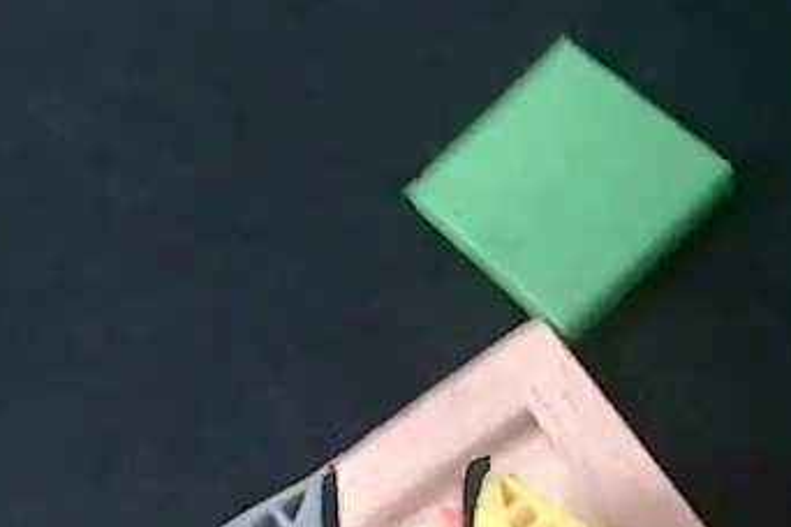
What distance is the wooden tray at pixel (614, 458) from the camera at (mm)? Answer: 148
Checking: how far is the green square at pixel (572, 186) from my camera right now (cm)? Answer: 15.7
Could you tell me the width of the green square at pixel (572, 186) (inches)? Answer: 1.4
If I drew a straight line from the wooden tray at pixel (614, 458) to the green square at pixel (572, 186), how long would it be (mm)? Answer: 41
